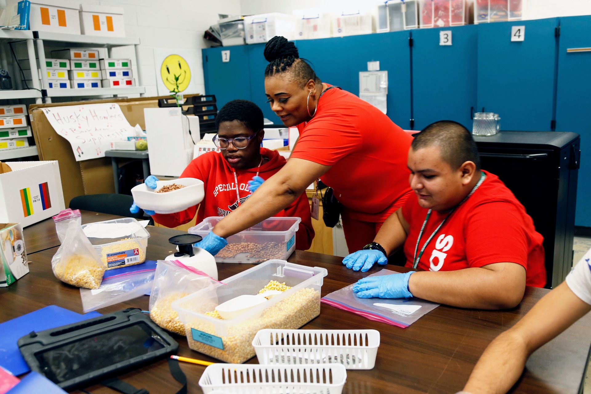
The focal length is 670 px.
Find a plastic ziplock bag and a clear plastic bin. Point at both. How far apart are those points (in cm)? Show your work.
Plastic ziplock bag: pixel (380, 306), depth ≈ 154.0 cm
Clear plastic bin: pixel (257, 316), depth ≈ 138.1 cm
Offset in the image plane ≈ 27.7 cm
Depth offset = 154.0 - 138.1 = 15.9 cm
Total distance = sqrt(offset in the image plane^2 + depth offset^2) = sqrt(27.7^2 + 15.9^2) = 31.9 cm
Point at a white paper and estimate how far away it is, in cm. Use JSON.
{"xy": [90, 127], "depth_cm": 402.8}
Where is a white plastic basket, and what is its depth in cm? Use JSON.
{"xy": [317, 347], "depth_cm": 130.4}
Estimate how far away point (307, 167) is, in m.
1.908
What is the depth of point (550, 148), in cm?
233.3
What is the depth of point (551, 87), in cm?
390.5
